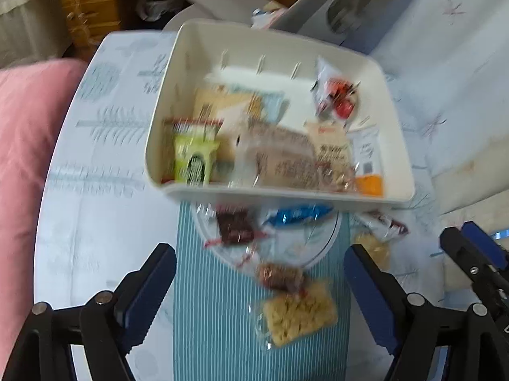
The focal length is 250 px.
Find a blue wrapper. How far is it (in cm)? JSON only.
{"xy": [295, 213], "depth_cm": 28.1}
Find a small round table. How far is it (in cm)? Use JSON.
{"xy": [96, 191], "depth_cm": 27.7}
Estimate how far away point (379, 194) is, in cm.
32.2
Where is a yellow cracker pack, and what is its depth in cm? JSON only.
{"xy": [299, 312], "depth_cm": 25.7}
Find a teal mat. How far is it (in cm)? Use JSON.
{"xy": [218, 353], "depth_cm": 24.5}
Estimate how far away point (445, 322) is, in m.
0.058
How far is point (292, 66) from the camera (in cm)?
38.0
